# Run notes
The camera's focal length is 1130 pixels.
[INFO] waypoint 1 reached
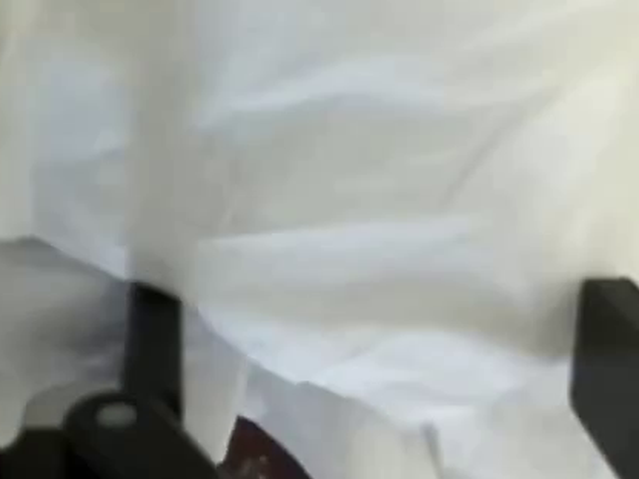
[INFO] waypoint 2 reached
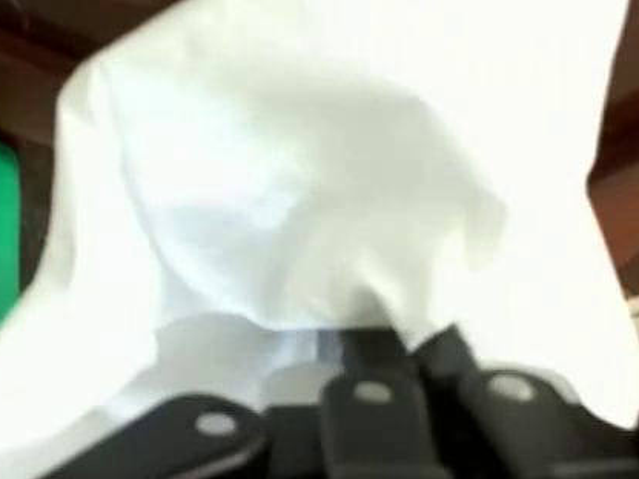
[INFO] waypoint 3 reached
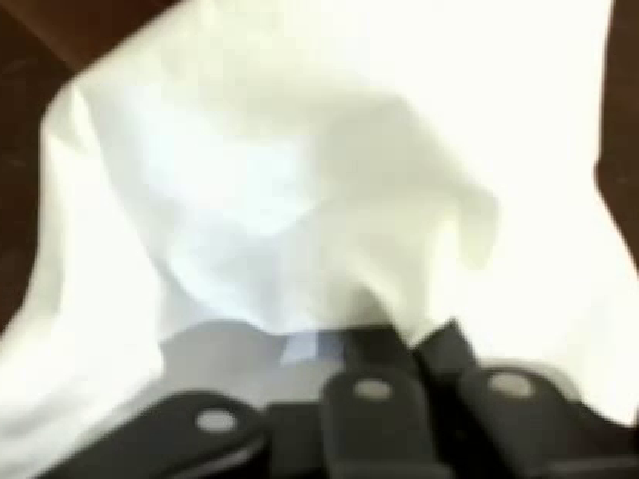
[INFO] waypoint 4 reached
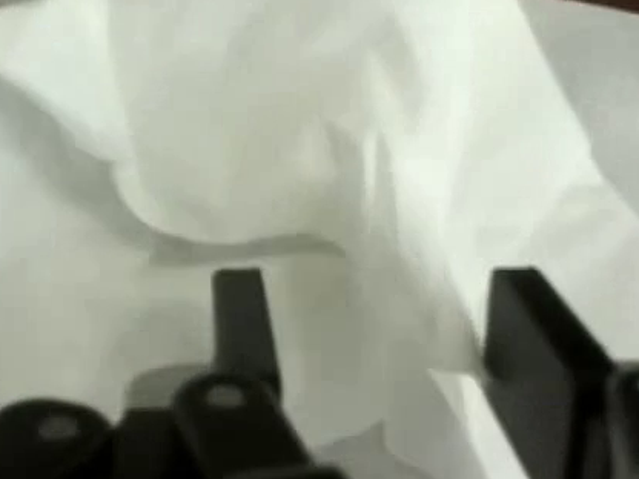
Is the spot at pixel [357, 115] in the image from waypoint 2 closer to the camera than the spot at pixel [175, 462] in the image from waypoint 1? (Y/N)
N

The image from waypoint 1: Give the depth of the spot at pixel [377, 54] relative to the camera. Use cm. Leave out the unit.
13.7

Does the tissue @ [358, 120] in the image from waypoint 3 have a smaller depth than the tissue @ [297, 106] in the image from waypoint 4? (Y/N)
Y

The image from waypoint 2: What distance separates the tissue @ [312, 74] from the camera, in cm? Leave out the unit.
13.5

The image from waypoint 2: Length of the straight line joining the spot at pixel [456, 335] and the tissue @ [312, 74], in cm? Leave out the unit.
3.9

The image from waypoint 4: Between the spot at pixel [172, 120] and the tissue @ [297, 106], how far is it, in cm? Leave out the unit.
2.0

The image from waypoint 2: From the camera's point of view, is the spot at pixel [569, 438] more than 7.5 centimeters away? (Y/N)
Y

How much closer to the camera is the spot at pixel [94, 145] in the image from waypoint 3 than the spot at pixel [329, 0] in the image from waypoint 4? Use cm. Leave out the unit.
4.3

